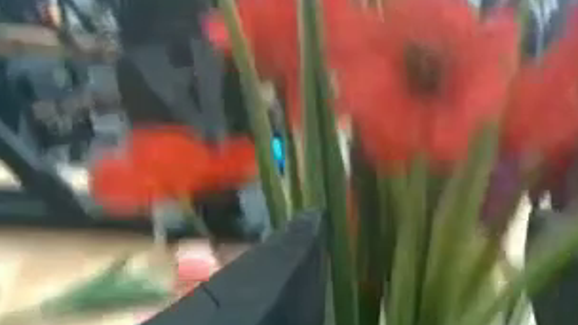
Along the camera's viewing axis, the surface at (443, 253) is 11.1cm out.
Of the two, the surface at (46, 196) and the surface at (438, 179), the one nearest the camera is the surface at (438, 179).
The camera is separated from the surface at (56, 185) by 62.1cm.
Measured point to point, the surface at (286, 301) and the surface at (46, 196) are 59.1cm apart.
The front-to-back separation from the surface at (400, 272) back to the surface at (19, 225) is 50.4cm.
